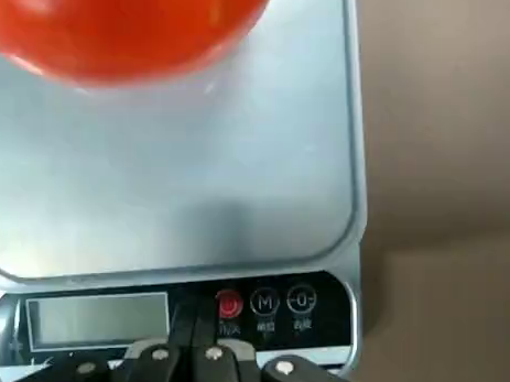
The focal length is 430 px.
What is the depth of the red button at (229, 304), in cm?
16.9
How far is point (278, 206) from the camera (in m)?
0.15
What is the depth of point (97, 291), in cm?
16.6
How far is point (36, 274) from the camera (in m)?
0.15
